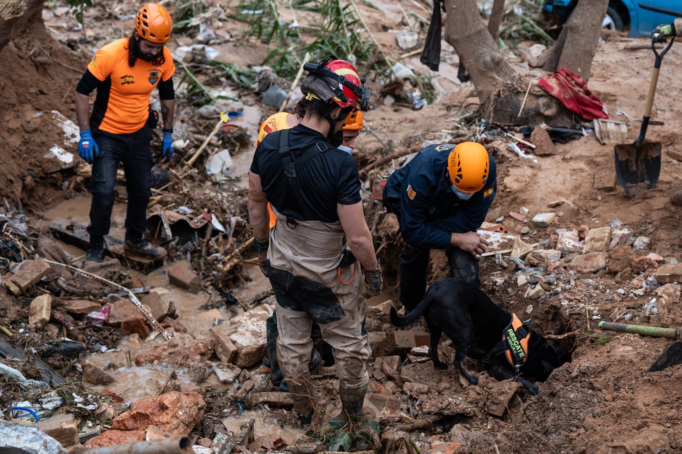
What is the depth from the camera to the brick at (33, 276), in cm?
466.0
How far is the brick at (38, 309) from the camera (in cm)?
439.1
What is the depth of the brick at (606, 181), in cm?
582.4
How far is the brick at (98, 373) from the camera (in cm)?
397.7
